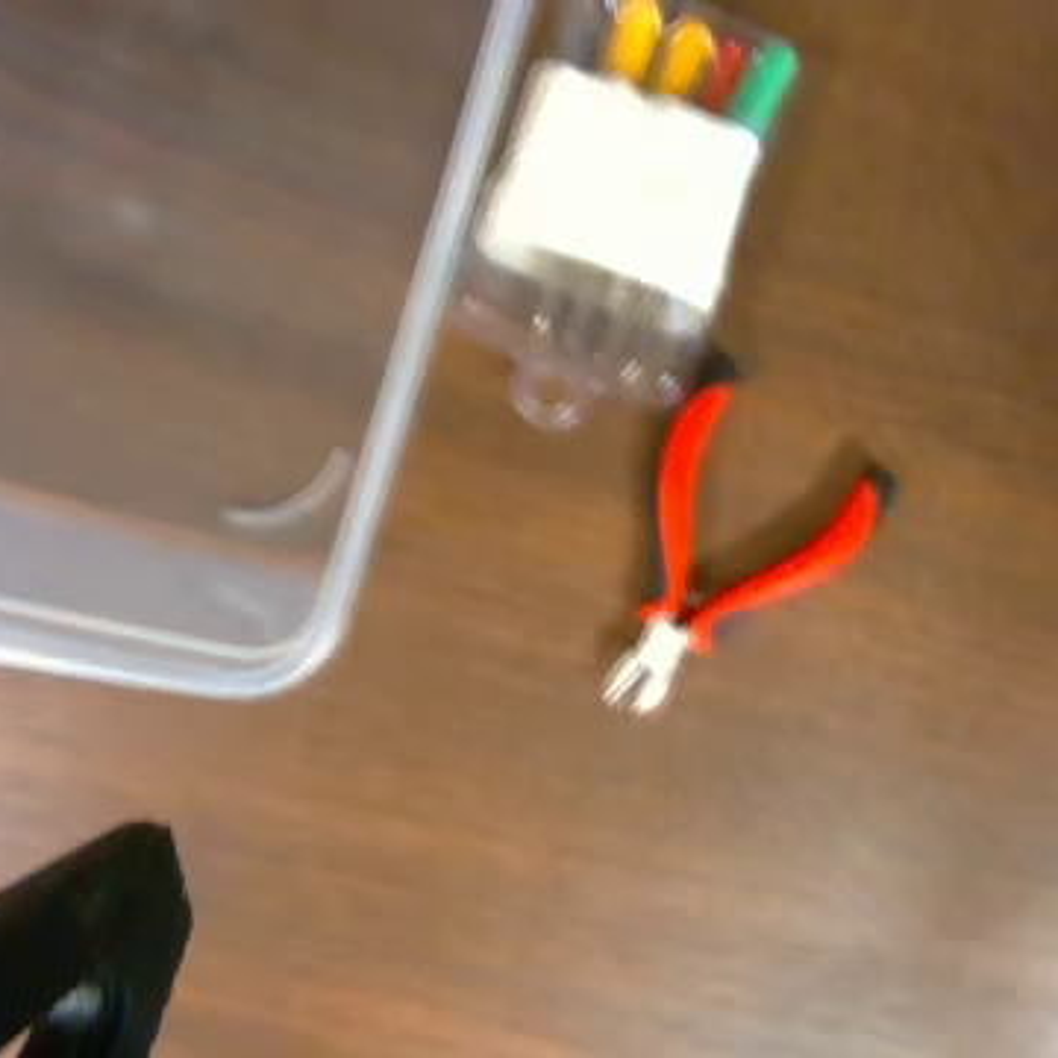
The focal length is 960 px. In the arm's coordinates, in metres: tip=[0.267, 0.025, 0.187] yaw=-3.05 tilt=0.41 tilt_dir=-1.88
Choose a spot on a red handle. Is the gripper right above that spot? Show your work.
Red handle: pixel (827, 556)
Going straight down, the gripper lands at: (531, 590)
Error right in the picture: about 0.093 m
Error up in the picture: about 0.010 m
Picture right, in the arm's axes = (cos(yaw), sin(yaw)) = (cos(-3.05), sin(-3.05)) = (-0.996, -0.091)
Picture up, in the arm's axes = (-sin(yaw), cos(yaw)) = (0.091, -0.996)
Move = error right * picture right + error up * picture up = 0.093 * (-0.996, -0.091) + 0.010 * (0.091, -0.996) = (-0.092, -0.018) m
Goal = tip + move = (0.267, 0.025) + (-0.092, -0.018) = (0.175, 0.007) m
Distance to move = sqrt((-0.092)^2 + (-0.018)^2) = 0.094 m
Lined up (within 0.02 m)? 0.094 >= 0.02, so no
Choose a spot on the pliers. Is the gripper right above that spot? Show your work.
Pliers: pixel (683, 618)
Going straight down, the gripper lands at: (531, 590)
Error right in the picture: about 0.047 m
Error up in the picture: about -0.009 m
Picture right, in the arm's axes = (cos(yaw), sin(yaw)) = (cos(-3.05), sin(-3.05)) = (-0.996, -0.091)
Picture up, in the arm's axes = (-sin(yaw), cos(yaw)) = (0.091, -0.996)
Move = error right * picture right + error up * picture up = 0.047 * (-0.996, -0.091) + (-0.009) * (0.091, -0.996) = (-0.048, 0.005) m
Goal = tip + move = (0.267, 0.025) + (-0.048, 0.005) = (0.219, 0.030) m
Distance to move = sqrt((-0.048)^2 + 0.005^2) = 0.048 m
Lined up (within 0.02 m)? 0.048 >= 0.02, so no
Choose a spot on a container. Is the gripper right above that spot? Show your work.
Container: pixel (89, 216)
Going straight down, the gripper lands at: (531, 590)
Error right in the picture: about -0.122 m
Error up in the picture: about 0.107 m
Picture right, in the arm's axes = (cos(yaw), sin(yaw)) = (cos(-3.05), sin(-3.05)) = (-0.996, -0.091)
Picture up, in the arm's axes = (-sin(yaw), cos(yaw)) = (0.091, -0.996)
Move = error right * picture right + error up * picture up = -0.122 * (-0.996, -0.091) + 0.107 * (0.091, -0.996) = (0.131, -0.095) m
Goal = tip + move = (0.267, 0.025) + (0.131, -0.095) = (0.398, -0.070) m
Distance to move = sqrt(0.131^2 + (-0.095)^2) = 0.162 m
Lined up (within 0.02 m)? 0.162 >= 0.02, so no
